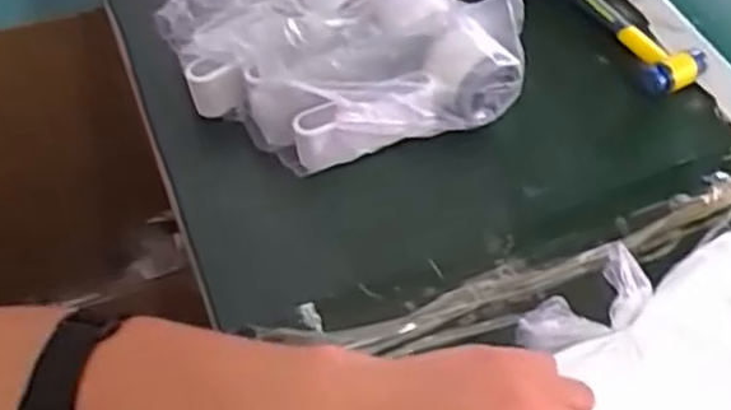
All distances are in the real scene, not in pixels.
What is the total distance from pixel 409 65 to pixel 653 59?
20.1 cm

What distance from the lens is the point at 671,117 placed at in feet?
1.989

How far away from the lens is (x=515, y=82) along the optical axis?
0.583 meters

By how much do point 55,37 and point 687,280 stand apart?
711mm

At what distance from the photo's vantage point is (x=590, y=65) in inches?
25.17

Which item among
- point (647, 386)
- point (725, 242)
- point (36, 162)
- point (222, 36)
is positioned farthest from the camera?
point (36, 162)

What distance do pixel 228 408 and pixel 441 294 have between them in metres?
0.193

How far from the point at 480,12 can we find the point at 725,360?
0.284m

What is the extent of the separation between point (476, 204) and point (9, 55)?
1.884 feet

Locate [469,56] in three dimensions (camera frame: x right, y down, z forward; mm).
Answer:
(72, -103, 564)

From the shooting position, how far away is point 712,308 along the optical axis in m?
0.434

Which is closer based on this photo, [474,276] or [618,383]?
[618,383]

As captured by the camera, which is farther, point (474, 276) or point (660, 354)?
point (474, 276)

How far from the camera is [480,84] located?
57.0cm

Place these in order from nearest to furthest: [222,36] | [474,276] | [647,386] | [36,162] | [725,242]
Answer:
[647,386], [725,242], [474,276], [222,36], [36,162]

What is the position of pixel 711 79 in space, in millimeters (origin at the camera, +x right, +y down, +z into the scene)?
(273, -99, 620)

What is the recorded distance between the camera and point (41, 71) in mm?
920

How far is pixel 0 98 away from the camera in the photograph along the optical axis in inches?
36.55

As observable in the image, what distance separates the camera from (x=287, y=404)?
0.355 metres

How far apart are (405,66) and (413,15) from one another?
0.042 metres

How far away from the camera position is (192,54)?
0.595m

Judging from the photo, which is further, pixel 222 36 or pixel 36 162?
pixel 36 162

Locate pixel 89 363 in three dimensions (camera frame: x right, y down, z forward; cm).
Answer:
(-11.9, 6.9, 38.1)
